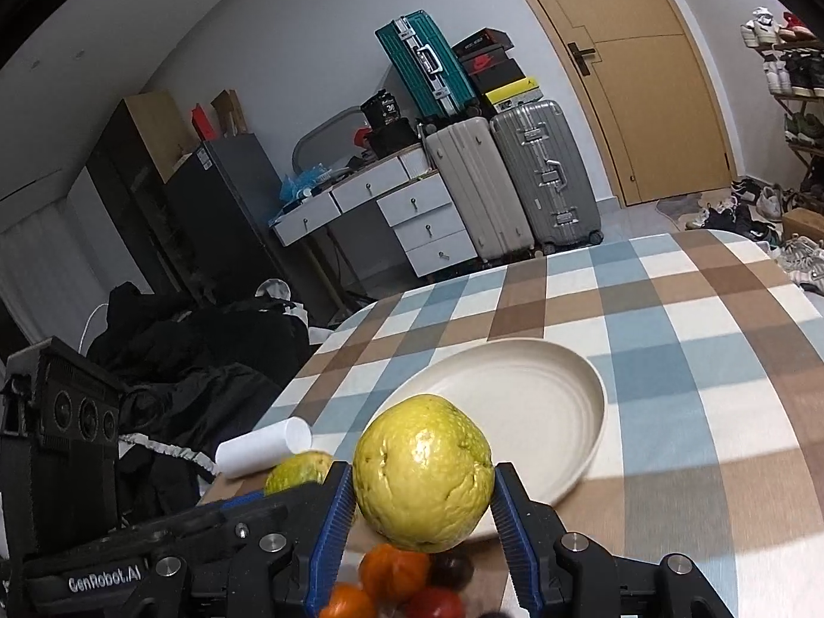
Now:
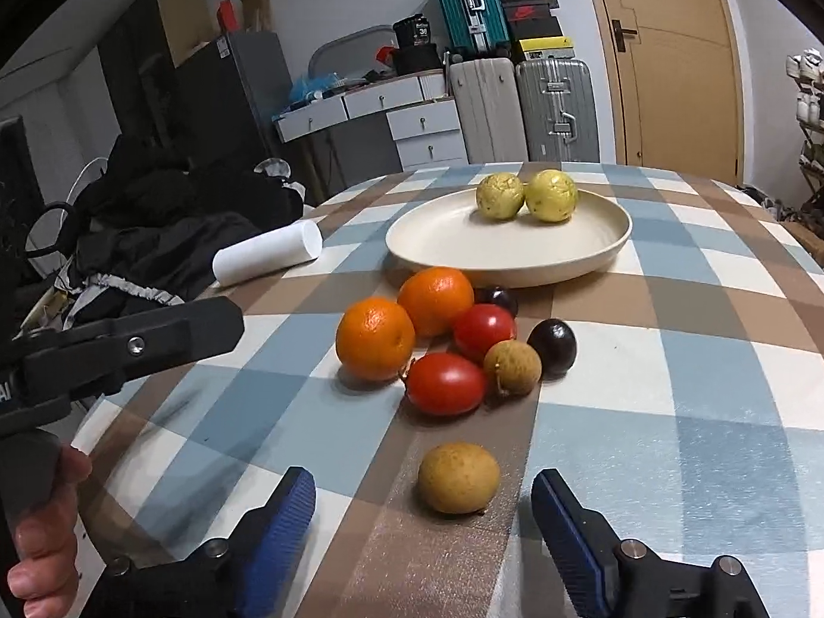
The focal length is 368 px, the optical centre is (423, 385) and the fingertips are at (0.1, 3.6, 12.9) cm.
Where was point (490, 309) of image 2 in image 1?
[438, 595]
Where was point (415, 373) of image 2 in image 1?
out of view
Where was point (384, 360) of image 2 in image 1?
out of view
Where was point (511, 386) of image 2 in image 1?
out of view
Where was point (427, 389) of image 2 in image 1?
out of view
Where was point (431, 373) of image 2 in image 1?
out of view
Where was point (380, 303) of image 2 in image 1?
[344, 589]
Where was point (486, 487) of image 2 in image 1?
out of view
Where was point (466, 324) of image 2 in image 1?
[417, 610]
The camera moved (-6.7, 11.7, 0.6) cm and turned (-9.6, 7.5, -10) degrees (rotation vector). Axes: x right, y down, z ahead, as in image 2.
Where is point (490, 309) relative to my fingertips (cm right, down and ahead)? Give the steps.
In image 1: (438, 595)
Lens distortion: too large to triangulate
Depth ≈ 17.6 cm
Right of the camera = (x − centre x) × depth ÷ focal length = (490 − 423) × 17.6 ÷ 368 = 3.2 cm
Down from the camera = (y − centre y) × depth ÷ focal length = (309 − 385) × 17.6 ÷ 368 = -3.6 cm
Offset = (right, down, depth) − fingertips = (3.2, -3.6, 17.6) − (0.1, 3.6, 12.9) = (3.1, -7.2, 4.7) cm
If I closed now, would that point be between the fingertips? no
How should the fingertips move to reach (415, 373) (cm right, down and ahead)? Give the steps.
In image 1: out of view, so can't triangulate
Depth ≈ 15.9 cm
Right of the camera = (x − centre x) × depth ÷ focal length = (415 − 423) × 15.9 ÷ 368 = -0.3 cm
Down from the camera = (y − centre y) × depth ÷ focal length = (373 − 385) × 15.9 ÷ 368 = -0.5 cm
Offset = (right, down, depth) − fingertips = (-0.3, -0.5, 15.9) − (0.1, 3.6, 12.9) = (-0.4, -4.1, 3.0) cm
If I closed now, would that point be between the fingertips? no
